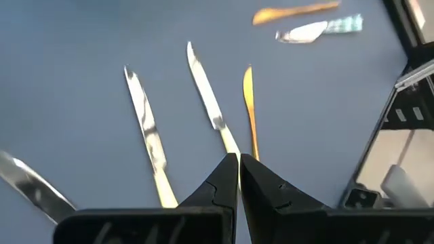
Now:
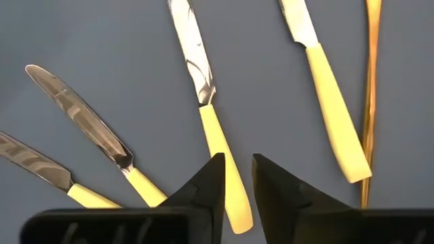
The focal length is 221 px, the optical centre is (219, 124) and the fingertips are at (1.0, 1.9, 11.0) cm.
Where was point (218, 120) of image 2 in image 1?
[168, 182]
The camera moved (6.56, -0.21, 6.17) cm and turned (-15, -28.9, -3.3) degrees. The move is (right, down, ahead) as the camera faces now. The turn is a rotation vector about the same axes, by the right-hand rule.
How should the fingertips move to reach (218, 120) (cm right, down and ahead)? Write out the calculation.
In image 1: (168, 182)
Lens distortion: small
With the camera's turn undone = (168, 182) rotated by (15, 28.9, 3.3) degrees = (281, 122)
Parallax in x = 281 - 218 = 63 px
Pixels from centre = 281 - 219 = 62 px
Depth = (focal length * move right - pixels from centre * move ahead) / parallax = (221 * 6.56 - 62 * 6.17) / 63 = (1449.76 - 382.54) / 63 = 1067.22 / 63 = 16.9 cm
Right of the camera = (x - centre x) * depth / focal length = (218 - 219) * 16.9 / 221 = -0.1 cm
Down from the camera = (y - centre y) * depth / focal length = (120 - 124) * 16.9 / 221 = -0.3 cm
Offset = (right, down, depth) - fingertips = (-0.1, -0.3, 16.9) - (1.0, 1.9, 11.0) = (-1.1, -2.2, 5.9) cm
Is that point where the fingertips would close? no
